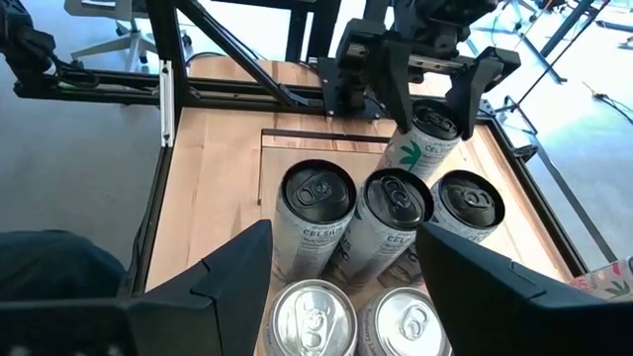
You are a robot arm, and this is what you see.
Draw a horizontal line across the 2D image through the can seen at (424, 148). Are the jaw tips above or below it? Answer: Below
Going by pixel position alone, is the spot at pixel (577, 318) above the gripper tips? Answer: No
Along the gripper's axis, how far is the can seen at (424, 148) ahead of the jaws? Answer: 189 mm
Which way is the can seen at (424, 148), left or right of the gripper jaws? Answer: Right
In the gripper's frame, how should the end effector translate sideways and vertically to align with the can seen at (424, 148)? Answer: Right 83 mm; down 23 mm
